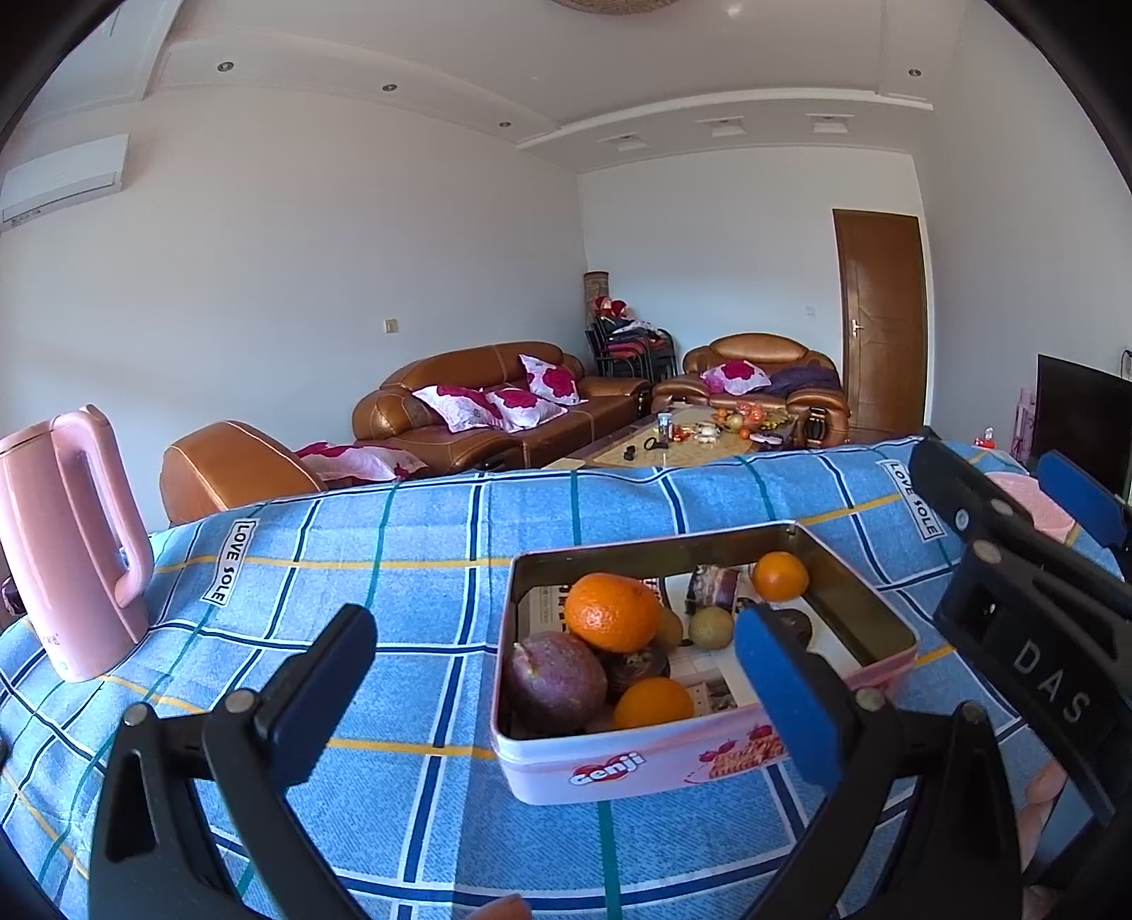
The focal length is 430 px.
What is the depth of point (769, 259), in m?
3.345
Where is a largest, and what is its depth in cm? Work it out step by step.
Pixel: (612, 611)
Opposite edges: (605, 651), (624, 576)
Span in pixels = √((624 − 605)² + (651 − 576)²) = 77 px
Physical span ≈ 3.8 cm
Depth = focal length × physical span ÷ span in pixels = 430 × 3.8 ÷ 77 = 21.2 cm
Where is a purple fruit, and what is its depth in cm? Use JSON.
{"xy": [555, 678], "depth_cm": 17.1}
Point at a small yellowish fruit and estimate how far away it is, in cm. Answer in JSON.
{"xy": [710, 627], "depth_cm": 22.2}
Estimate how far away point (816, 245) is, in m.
3.059
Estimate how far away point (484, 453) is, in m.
2.035
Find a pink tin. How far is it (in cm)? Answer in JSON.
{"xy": [638, 768], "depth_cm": 14.0}
